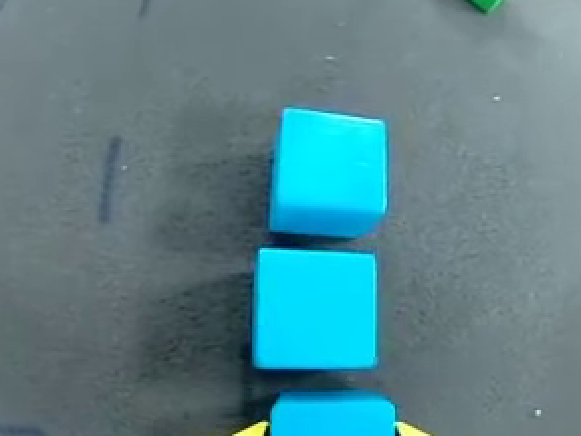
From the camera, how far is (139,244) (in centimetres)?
13.0

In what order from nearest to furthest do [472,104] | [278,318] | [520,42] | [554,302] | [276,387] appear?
1. [278,318]
2. [276,387]
3. [554,302]
4. [472,104]
5. [520,42]

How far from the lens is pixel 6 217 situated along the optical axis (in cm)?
12.6

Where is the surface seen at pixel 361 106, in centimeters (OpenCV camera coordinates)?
(2.7, -4.4, 15.6)

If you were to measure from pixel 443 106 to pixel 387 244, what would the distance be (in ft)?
0.222

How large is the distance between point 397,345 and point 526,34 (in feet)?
0.602

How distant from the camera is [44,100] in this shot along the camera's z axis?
141 millimetres

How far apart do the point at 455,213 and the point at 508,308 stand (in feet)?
0.137

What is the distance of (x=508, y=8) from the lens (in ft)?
0.633

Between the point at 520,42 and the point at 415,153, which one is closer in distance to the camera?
the point at 415,153

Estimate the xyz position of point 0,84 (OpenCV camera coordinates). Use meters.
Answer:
(-0.125, -0.061, 0.141)

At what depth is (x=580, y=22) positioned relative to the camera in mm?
206

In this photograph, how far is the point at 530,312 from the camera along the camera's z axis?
0.140 metres

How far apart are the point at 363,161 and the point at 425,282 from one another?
51 millimetres

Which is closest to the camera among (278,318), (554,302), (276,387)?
(278,318)

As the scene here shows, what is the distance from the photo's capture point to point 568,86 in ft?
0.596

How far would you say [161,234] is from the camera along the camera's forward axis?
5.19 inches

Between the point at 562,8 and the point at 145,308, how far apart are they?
0.289 meters

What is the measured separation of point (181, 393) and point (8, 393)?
2.50 inches

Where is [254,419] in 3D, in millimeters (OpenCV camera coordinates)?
(-12, 62, 118)

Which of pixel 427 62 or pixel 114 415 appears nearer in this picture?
pixel 114 415

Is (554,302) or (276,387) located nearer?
(276,387)

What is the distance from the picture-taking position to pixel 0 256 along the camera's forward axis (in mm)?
122
